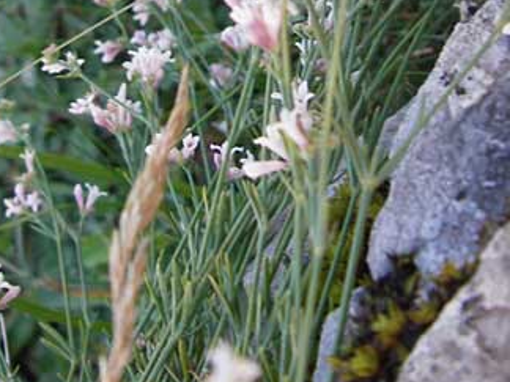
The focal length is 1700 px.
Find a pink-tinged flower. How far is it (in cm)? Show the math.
Pixel: (284, 137)
Endpoints: (255, 179), (312, 95)
Size in the image = √((312 - 255)² + (179 - 95)²) = 102 px
Physical size ≈ 2.1 cm
Depth = focal length · physical size / size in the image = 1700 · 2.1 / 102 = 35.0 cm
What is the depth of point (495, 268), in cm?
36.2
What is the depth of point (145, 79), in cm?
45.5
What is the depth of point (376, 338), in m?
0.37
